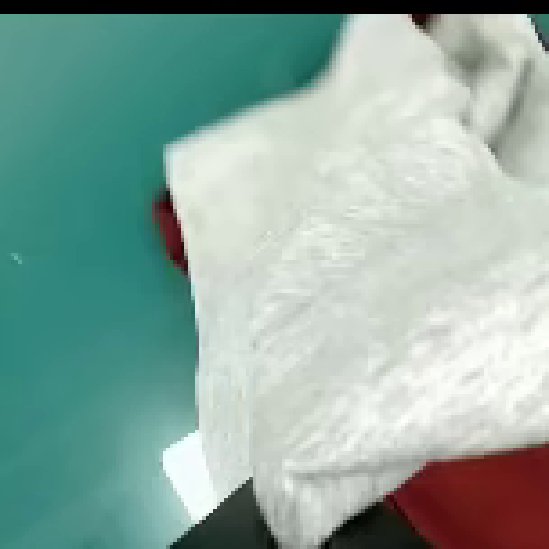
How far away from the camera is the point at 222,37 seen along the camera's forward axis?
0.472 meters

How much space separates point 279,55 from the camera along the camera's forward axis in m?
0.462

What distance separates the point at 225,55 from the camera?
0.470 meters

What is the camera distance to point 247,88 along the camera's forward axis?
465mm

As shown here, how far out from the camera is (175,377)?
0.469m

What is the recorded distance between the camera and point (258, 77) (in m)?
0.464

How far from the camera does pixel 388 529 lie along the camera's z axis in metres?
0.127

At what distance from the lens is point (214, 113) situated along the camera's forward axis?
46.8 centimetres

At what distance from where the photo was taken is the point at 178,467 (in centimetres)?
46.7
